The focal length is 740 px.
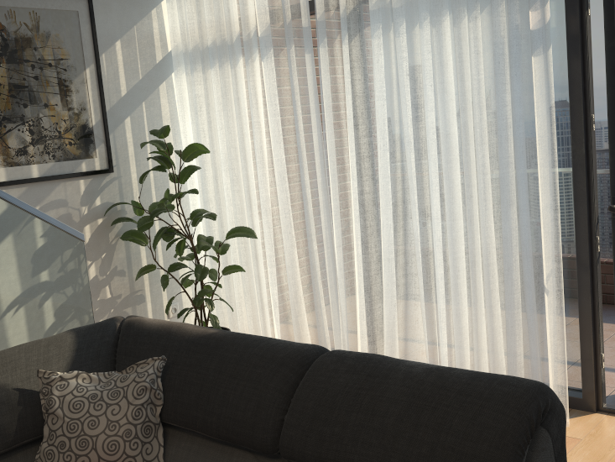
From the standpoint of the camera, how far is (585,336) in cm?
333

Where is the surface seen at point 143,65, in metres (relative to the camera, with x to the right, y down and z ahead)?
(-0.97, -0.98, 4.39)

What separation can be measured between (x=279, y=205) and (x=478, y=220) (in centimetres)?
117

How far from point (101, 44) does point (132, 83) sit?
290mm

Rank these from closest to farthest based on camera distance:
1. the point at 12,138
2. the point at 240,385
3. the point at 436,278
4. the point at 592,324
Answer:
the point at 240,385 → the point at 592,324 → the point at 436,278 → the point at 12,138

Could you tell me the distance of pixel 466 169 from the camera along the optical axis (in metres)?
3.29

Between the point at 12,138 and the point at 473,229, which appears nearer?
the point at 473,229

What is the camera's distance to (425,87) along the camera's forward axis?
134 inches

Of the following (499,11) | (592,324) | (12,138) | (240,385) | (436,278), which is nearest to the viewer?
(240,385)

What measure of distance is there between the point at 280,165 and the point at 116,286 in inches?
47.1

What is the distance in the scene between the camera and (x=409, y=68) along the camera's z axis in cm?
341

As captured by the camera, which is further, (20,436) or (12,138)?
(12,138)

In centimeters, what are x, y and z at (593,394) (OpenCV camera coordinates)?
(128, 73, 334)

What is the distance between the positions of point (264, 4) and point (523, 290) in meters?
1.96

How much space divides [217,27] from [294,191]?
1017 millimetres

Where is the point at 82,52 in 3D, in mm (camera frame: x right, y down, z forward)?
(-1236, -980, 4068)

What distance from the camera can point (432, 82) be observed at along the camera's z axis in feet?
11.1

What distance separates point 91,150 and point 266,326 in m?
1.40

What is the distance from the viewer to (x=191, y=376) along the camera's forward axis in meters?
2.24

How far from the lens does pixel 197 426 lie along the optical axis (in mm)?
2147

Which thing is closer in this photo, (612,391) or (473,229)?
(473,229)

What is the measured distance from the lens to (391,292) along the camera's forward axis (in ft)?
12.1

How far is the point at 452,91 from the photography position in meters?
3.37
